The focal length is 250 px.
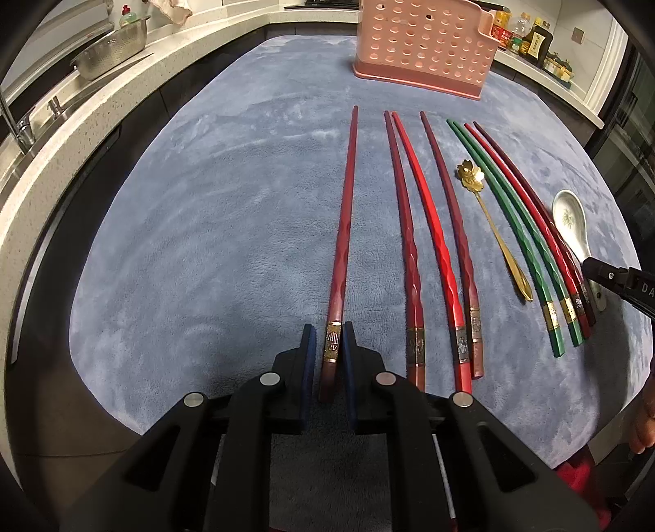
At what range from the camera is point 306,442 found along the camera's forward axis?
98 mm

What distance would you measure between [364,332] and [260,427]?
0.08 meters

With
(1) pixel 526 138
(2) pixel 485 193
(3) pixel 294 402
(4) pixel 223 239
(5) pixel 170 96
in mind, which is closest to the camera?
(3) pixel 294 402

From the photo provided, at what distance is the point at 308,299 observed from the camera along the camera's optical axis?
12.9 centimetres

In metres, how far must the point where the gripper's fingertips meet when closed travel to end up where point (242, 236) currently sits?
0.07

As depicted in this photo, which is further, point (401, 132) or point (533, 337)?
point (401, 132)

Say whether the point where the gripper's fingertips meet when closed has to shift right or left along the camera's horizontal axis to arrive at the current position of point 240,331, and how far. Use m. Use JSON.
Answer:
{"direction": "left", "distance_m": 0.045}

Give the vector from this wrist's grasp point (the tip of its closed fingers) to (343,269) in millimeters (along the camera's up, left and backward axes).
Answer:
(33, -8, -5)

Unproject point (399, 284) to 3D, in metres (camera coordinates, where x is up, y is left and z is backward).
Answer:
(-0.010, -0.039, -0.134)

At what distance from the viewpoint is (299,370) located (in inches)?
3.21

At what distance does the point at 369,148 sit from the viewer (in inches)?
7.15

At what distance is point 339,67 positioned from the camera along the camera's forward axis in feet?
0.89

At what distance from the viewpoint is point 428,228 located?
5.89 inches

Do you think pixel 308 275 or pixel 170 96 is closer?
pixel 308 275

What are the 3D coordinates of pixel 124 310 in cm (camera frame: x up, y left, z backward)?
(-2.9, 13.3, -12.3)

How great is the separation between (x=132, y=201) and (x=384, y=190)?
0.20 meters

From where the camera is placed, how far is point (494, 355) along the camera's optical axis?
115mm

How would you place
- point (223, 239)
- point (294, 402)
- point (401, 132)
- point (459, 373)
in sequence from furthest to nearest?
point (401, 132) → point (223, 239) → point (459, 373) → point (294, 402)

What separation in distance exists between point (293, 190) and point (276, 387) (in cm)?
12.6

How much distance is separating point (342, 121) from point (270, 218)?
0.398 ft

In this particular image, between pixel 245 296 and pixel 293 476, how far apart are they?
0.10 metres

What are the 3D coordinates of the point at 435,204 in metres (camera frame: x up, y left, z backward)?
(0.043, -0.074, -0.159)

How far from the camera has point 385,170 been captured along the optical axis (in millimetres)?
171

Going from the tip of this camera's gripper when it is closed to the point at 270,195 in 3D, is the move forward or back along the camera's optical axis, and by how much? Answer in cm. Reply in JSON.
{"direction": "forward", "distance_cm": 2.8}

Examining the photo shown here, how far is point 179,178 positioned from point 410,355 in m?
0.20

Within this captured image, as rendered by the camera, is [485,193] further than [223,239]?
Yes

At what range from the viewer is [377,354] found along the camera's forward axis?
0.09 metres
